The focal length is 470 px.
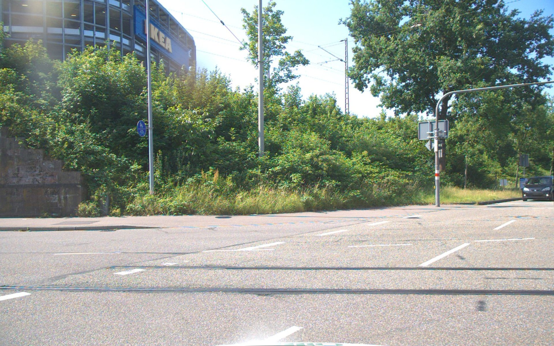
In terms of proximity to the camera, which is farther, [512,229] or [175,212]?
[175,212]

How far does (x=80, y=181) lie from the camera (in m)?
17.9

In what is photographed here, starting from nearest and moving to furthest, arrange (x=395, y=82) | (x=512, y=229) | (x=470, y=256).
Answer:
1. (x=470, y=256)
2. (x=512, y=229)
3. (x=395, y=82)

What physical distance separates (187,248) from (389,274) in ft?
15.6

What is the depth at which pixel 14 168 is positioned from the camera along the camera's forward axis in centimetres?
1813

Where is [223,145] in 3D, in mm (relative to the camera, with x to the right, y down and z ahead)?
(-3100, -1261, 24737)

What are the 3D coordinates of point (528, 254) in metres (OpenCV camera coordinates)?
(4.51, 1.46, 8.50)

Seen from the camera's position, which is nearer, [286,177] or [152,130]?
[152,130]

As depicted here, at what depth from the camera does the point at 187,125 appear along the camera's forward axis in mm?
20069

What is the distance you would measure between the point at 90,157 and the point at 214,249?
11040 millimetres

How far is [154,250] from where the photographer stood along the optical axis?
9752 mm

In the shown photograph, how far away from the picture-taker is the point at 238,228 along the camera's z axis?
1448 cm

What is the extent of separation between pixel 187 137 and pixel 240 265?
13.3 m

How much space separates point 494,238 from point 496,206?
12.5 metres

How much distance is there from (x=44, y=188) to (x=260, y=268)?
537 inches

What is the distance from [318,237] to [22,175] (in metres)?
12.8

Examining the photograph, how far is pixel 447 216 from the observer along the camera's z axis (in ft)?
55.0

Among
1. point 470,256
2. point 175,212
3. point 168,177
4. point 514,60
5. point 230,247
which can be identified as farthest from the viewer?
point 514,60

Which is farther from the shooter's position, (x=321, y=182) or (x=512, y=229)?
(x=321, y=182)

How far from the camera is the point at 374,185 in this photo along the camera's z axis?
2510 cm

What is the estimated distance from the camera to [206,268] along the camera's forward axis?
779 centimetres

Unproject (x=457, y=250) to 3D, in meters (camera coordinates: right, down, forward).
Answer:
(3.45, 1.50, 9.13)

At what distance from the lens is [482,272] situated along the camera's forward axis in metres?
6.94
